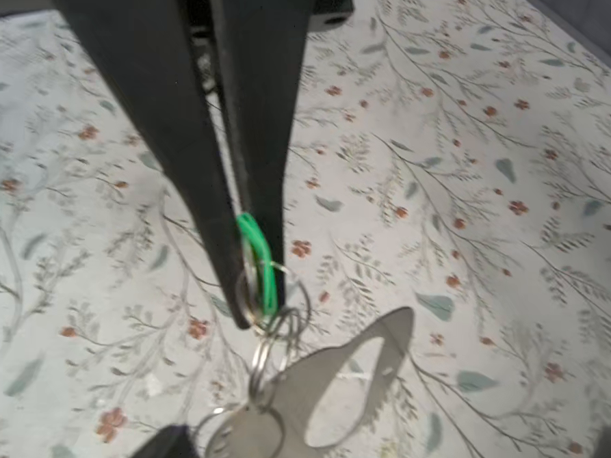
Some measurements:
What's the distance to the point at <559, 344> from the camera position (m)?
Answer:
0.33
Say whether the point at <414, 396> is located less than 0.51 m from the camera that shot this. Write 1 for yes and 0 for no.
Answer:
1
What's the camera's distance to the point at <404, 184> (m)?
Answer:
0.43
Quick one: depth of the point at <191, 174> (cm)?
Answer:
10
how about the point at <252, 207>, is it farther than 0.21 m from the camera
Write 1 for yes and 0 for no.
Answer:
0
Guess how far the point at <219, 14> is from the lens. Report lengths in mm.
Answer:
91
